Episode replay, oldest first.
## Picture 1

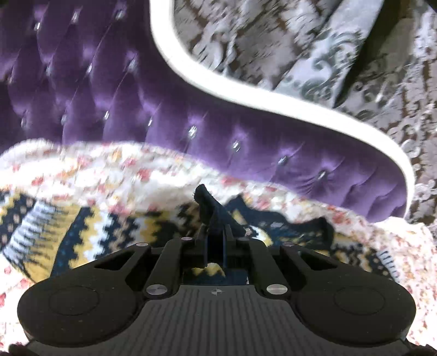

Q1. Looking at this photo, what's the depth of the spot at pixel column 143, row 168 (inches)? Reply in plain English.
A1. Seen from the camera, the spot at pixel column 143, row 168 lies at a depth of 11.6 inches.

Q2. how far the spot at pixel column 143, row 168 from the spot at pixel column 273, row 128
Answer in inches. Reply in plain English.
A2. The distance from the spot at pixel column 143, row 168 to the spot at pixel column 273, row 128 is 9.5 inches.

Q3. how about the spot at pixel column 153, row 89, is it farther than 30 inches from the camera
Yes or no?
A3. no

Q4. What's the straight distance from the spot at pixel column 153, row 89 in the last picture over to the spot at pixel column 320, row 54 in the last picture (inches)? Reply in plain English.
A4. The real-world distance between the spot at pixel column 153, row 89 in the last picture and the spot at pixel column 320, row 54 in the last picture is approximately 12.6 inches.

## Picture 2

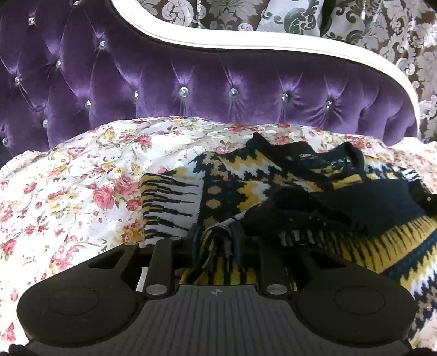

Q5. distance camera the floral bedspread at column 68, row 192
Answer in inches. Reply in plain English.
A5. The floral bedspread at column 68, row 192 lies at roughly 7.4 inches from the camera.

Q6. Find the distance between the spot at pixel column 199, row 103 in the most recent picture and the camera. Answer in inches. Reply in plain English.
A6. Measured from the camera, the spot at pixel column 199, row 103 in the most recent picture is 13.4 inches away.

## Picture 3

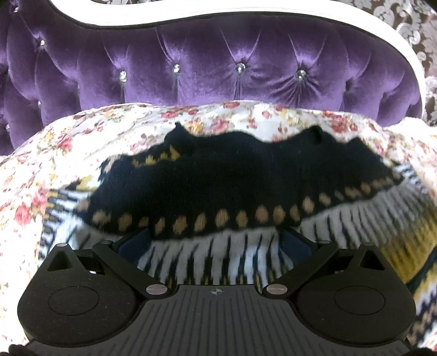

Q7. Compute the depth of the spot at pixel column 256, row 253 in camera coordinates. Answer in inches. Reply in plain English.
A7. Relative to the camera, the spot at pixel column 256, row 253 sits at a depth of 4.9 inches.

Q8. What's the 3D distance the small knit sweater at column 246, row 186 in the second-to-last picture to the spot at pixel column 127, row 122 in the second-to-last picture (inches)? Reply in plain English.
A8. As the crow flies, the small knit sweater at column 246, row 186 in the second-to-last picture to the spot at pixel column 127, row 122 in the second-to-last picture is 9.2 inches.

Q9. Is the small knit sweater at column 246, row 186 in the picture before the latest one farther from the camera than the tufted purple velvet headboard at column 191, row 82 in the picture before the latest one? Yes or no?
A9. no

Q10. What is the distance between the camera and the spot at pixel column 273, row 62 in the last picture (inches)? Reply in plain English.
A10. The distance from the camera to the spot at pixel column 273, row 62 in the last picture comes out to 9.6 inches.

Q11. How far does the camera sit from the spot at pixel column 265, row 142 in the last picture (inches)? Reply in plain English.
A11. Relative to the camera, the spot at pixel column 265, row 142 in the last picture sits at a depth of 8.1 inches.

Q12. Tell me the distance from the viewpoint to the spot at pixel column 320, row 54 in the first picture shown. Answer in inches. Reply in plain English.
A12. The picture puts the spot at pixel column 320, row 54 in the first picture shown at a depth of 11.1 inches.

